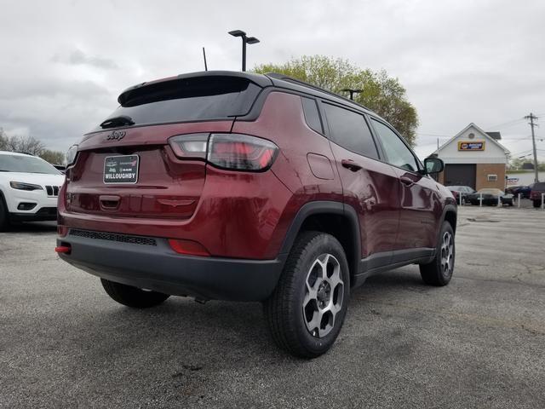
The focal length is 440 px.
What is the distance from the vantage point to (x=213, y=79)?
8.57ft

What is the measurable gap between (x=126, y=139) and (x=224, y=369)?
1.46m

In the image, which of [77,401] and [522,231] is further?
[522,231]

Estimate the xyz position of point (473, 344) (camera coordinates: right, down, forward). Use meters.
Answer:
(1.36, 0.95, 2.96)

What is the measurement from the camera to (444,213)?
479cm

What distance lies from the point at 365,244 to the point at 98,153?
193 centimetres

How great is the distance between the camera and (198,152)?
2.30 meters

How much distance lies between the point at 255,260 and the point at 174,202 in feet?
1.74

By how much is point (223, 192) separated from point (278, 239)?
0.40 meters

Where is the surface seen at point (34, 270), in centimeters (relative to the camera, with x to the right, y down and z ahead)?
(-271, 75, 496)

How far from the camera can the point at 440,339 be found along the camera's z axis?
3043mm

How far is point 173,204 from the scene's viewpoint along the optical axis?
2.33 meters

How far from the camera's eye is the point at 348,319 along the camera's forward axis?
3.46 meters

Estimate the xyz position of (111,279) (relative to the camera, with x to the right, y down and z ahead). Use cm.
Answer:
(-97, 45, 262)

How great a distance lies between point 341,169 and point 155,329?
174 centimetres

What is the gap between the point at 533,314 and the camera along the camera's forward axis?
3709 mm

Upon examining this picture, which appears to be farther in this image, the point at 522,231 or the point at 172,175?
the point at 522,231

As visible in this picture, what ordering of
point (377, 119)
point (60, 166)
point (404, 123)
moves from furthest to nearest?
point (404, 123) → point (60, 166) → point (377, 119)

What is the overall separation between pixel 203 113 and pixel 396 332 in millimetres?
2057

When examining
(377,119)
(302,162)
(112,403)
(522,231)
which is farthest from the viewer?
(522,231)

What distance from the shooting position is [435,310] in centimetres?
379

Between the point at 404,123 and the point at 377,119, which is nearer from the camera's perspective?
the point at 377,119

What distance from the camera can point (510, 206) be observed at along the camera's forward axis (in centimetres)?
2989
